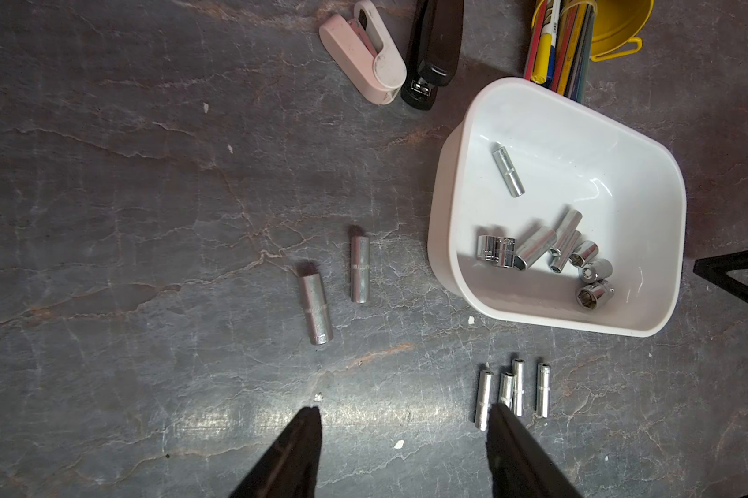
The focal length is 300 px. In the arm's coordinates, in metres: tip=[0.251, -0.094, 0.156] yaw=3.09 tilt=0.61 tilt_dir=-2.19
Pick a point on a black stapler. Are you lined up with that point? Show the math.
Black stapler: pixel (437, 24)
Spot straight below the gripper: (337, 326)
Error right in the picture ≈ 0.065 m
Error up in the picture ≈ 0.212 m
Picture right, in the arm's axes = (cos(yaw), sin(yaw)) = (cos(3.09), sin(3.09)) = (-0.999, 0.052)
Picture up, in the arm's axes = (-sin(yaw), cos(yaw)) = (-0.052, -0.999)
Move = error right * picture right + error up * picture up = 0.065 * (-0.999, 0.052) + 0.212 * (-0.052, -0.999) = (-0.076, -0.208) m
New position = tip + move = (0.251, -0.094) + (-0.076, -0.208) = (0.175, -0.302) m
Distance to move = sqrt((-0.076)^2 + (-0.208)^2) = 0.221 m
Lined up (within 0.02 m)? 0.221 >= 0.02, so no
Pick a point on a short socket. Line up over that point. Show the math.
Short socket: pixel (592, 296)
Spot straight below the gripper: (337, 326)
Error right in the picture ≈ 0.258 m
Error up in the picture ≈ 0.013 m
Picture right, in the arm's axes = (cos(yaw), sin(yaw)) = (cos(3.09), sin(3.09)) = (-0.999, 0.052)
Picture up, in the arm's axes = (-sin(yaw), cos(yaw)) = (-0.052, -0.999)
Move = error right * picture right + error up * picture up = 0.258 * (-0.999, 0.052) + 0.013 * (-0.052, -0.999) = (-0.258, 0.000) m
New position = tip + move = (0.251, -0.094) + (-0.258, 0.000) = (-0.007, -0.094) m
Distance to move = sqrt((-0.258)^2 + 0.000^2) = 0.258 m
Lined up before the move (within 0.02 m)? 0.258 >= 0.02, so no
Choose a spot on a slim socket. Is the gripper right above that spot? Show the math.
Slim socket: pixel (501, 157)
Spot straight below the gripper: (337, 326)
Error right in the picture ≈ 0.150 m
Error up in the picture ≈ 0.140 m
Picture right, in the arm's axes = (cos(yaw), sin(yaw)) = (cos(3.09), sin(3.09)) = (-0.999, 0.052)
Picture up, in the arm's axes = (-sin(yaw), cos(yaw)) = (-0.052, -0.999)
Move = error right * picture right + error up * picture up = 0.150 * (-0.999, 0.052) + 0.140 * (-0.052, -0.999) = (-0.157, -0.132) m
New position = tip + move = (0.251, -0.094) + (-0.157, -0.132) = (0.094, -0.226) m
Distance to move = sqrt((-0.157)^2 + (-0.132)^2) = 0.205 m
Lined up (within 0.02 m)? 0.205 >= 0.02, so no
